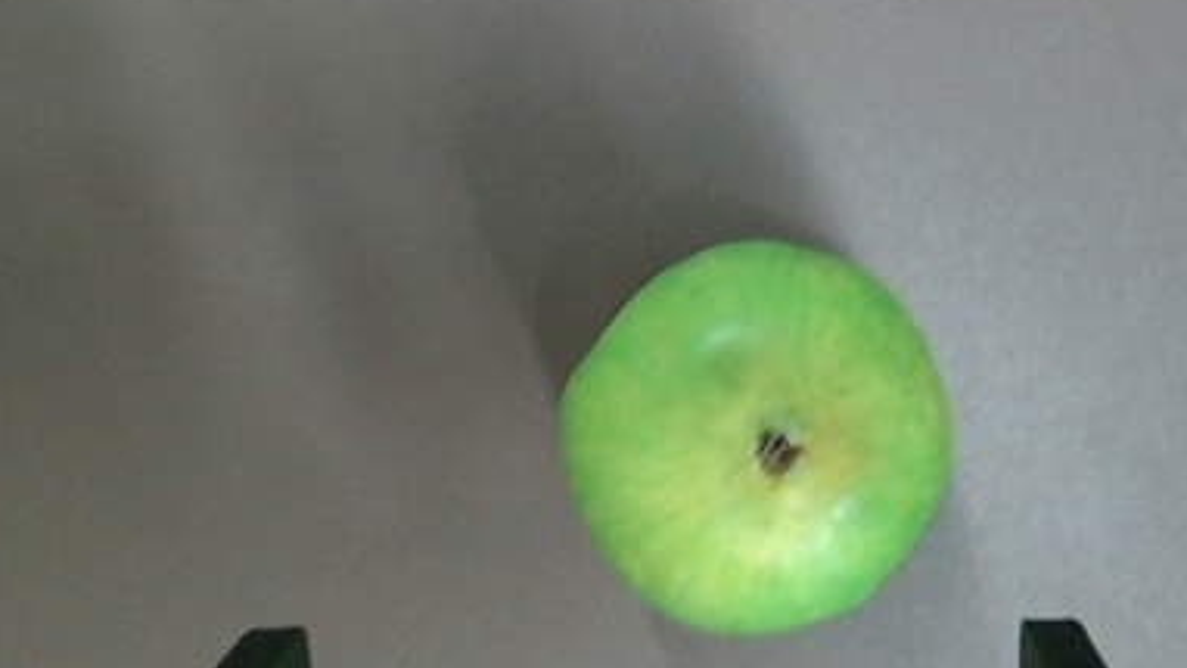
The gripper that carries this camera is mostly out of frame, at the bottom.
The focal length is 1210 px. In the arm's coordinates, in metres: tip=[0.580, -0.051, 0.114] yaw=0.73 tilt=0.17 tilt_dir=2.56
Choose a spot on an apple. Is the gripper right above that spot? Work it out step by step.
Apple: pixel (756, 433)
Spot straight below the gripper: (697, 554)
Error right in the picture: about 0.010 m
Error up in the picture: about 0.022 m
Picture right, in the arm's axes = (cos(yaw), sin(yaw)) = (cos(0.73), sin(0.73)) = (0.745, 0.667)
Picture up, in the arm's axes = (-sin(yaw), cos(yaw)) = (-0.667, 0.745)
Move = error right * picture right + error up * picture up = 0.010 * (0.745, 0.667) + 0.022 * (-0.667, 0.745) = (-0.007, 0.023) m
New position = tip + move = (0.580, -0.051) + (-0.007, 0.023) = (0.573, -0.028) m
Distance to move = sqrt((-0.007)^2 + 0.023^2) = 0.024 m
Lined up (within 0.02 m)? 0.024 >= 0.02, so no
